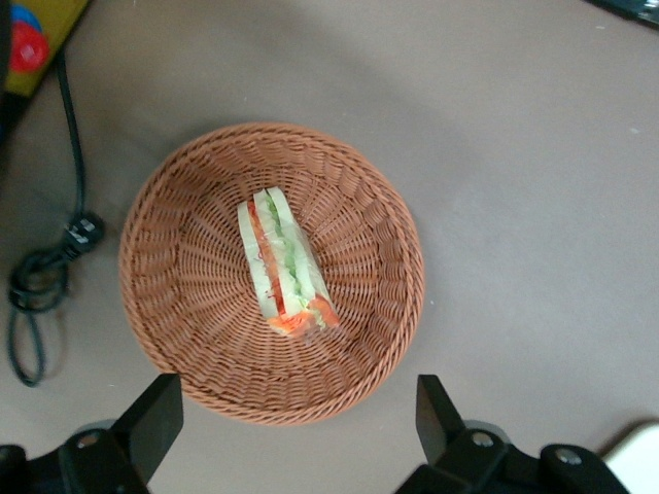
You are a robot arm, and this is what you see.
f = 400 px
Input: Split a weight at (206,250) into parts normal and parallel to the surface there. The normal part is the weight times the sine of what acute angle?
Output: 86 degrees.
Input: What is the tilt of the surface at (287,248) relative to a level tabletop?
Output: 54 degrees.
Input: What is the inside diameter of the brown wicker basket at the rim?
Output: 11 inches.
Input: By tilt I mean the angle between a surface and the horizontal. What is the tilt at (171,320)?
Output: 58 degrees.
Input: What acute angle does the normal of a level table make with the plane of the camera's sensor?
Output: 80 degrees.
